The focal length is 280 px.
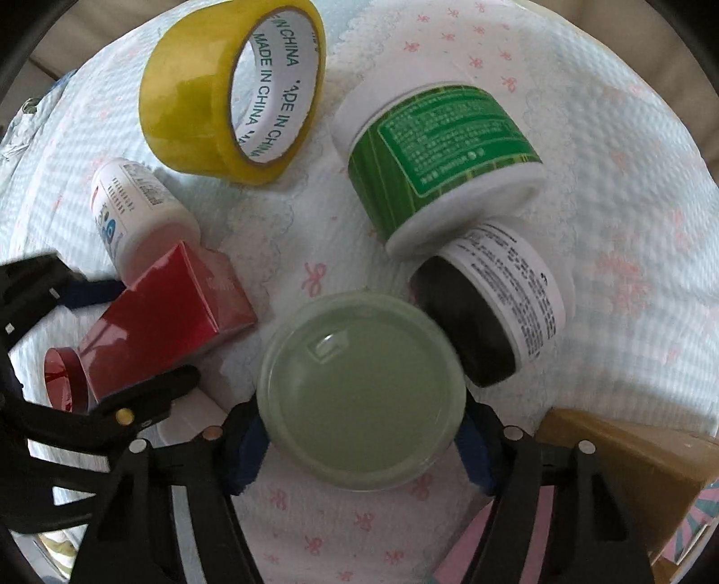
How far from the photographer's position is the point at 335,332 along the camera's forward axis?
0.088 m

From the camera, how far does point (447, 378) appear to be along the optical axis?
8.4 centimetres

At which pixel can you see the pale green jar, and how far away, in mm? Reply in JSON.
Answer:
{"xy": [362, 389], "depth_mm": 87}

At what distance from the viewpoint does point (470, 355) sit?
8.3cm

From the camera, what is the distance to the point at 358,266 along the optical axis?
13.2 centimetres

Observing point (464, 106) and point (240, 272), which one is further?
point (240, 272)

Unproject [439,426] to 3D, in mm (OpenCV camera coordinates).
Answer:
(27, 39, 83)

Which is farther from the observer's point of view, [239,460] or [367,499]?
[367,499]

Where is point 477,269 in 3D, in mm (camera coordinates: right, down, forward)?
(36, -12, 78)

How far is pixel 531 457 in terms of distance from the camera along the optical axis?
0.061 m

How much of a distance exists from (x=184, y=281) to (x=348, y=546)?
0.171 metres

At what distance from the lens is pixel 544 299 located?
2.91 inches

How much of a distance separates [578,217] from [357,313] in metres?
0.152

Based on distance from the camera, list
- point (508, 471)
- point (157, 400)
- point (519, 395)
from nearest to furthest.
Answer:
point (508, 471) → point (157, 400) → point (519, 395)

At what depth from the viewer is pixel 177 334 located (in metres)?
0.088

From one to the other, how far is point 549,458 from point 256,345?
0.448 feet

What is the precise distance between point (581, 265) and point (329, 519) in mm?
209

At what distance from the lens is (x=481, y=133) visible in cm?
6.3
